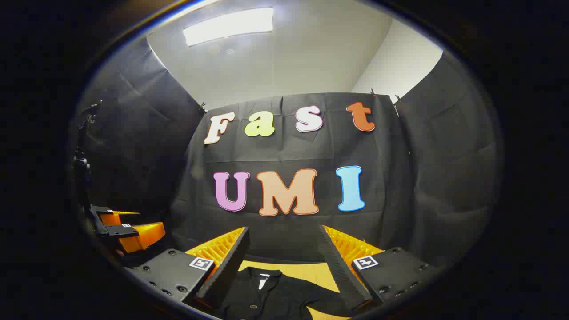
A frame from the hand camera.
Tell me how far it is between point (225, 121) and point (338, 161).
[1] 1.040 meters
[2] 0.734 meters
1
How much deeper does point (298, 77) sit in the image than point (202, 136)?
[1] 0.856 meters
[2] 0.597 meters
2
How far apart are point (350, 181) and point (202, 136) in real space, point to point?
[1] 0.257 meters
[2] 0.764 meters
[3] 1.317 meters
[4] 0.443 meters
3
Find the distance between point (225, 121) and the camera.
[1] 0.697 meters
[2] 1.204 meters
2
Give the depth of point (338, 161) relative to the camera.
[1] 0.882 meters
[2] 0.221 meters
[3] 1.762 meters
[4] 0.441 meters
1
